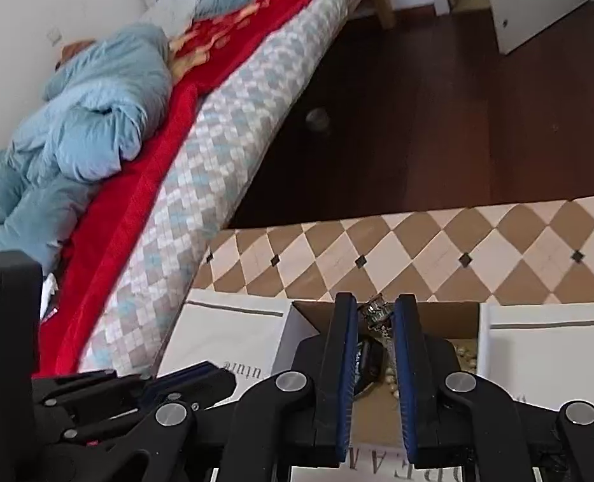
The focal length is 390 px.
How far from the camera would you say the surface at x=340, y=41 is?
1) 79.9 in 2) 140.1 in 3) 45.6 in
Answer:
1
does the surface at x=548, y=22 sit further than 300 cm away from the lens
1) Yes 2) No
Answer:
2
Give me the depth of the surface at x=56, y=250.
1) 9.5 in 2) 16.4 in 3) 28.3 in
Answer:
3
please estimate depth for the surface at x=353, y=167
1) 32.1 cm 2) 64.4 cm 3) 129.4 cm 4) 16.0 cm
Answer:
3
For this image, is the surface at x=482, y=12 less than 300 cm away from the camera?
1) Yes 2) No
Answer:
1
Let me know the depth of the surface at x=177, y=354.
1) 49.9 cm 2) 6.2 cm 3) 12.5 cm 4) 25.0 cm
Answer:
1
